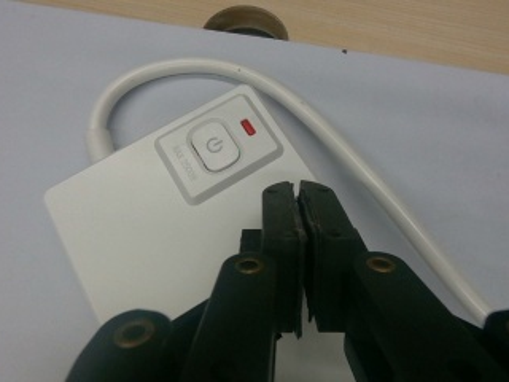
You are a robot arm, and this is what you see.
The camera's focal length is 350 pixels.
From this vantage point, how far off is the power button (inches)?
Roughly 4.7 inches.
I'm curious how wide the power button is. [inches]
Somewhere near 0.5 inches.
